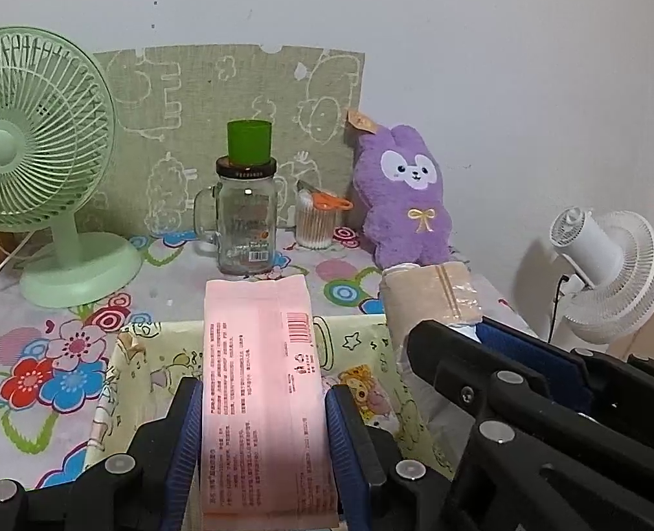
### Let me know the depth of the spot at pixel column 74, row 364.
Roughly 12.7 inches.

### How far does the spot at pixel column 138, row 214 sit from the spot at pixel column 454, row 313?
roughly 21.6 inches

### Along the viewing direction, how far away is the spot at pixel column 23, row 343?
It's roughly 13.0 inches from the lens.

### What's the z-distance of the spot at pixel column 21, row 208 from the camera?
The spot at pixel column 21, row 208 sits about 11.8 inches away.

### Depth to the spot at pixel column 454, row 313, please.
It's roughly 5.2 inches from the lens.

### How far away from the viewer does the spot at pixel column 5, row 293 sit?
15.6 inches.

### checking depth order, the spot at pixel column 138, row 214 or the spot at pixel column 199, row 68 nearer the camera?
That would be the spot at pixel column 199, row 68.

